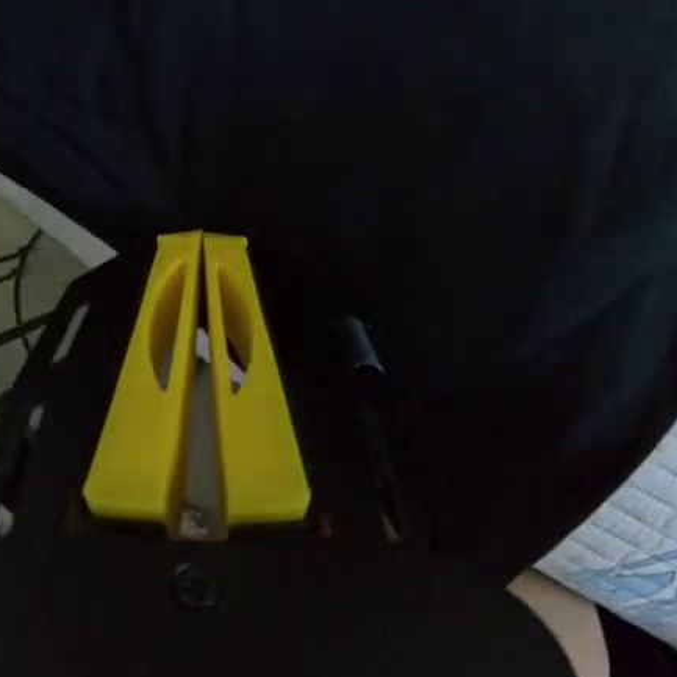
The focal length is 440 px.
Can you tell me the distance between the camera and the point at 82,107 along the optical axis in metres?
0.121

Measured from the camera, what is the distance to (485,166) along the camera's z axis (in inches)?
4.90

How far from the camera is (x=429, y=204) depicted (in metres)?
0.129

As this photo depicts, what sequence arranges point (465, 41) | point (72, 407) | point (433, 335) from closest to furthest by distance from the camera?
point (72, 407) → point (465, 41) → point (433, 335)

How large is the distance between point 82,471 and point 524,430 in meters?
0.138

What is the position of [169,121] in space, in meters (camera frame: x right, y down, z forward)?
(-0.052, -0.070, 0.123)

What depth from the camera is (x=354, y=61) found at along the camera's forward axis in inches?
4.52

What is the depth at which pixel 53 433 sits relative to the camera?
0.062 metres

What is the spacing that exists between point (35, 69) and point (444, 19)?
0.148 meters

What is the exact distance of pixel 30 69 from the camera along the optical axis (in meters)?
0.115

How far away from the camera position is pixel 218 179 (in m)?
0.131

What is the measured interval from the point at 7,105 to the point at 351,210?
0.460ft

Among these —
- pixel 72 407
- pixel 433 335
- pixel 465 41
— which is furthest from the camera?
pixel 433 335

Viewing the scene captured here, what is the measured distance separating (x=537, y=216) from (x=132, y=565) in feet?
0.437

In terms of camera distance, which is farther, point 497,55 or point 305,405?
point 497,55

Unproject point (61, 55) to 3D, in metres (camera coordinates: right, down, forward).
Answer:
(-0.096, -0.101, 0.113)

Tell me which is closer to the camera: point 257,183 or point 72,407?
point 72,407

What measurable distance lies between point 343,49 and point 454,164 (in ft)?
0.156

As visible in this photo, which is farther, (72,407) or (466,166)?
(466,166)

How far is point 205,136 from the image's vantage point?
4.91 inches

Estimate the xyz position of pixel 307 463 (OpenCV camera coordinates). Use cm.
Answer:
(-0.4, 2.0, 7.1)

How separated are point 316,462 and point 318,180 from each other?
0.089 metres

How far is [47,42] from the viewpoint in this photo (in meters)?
0.111
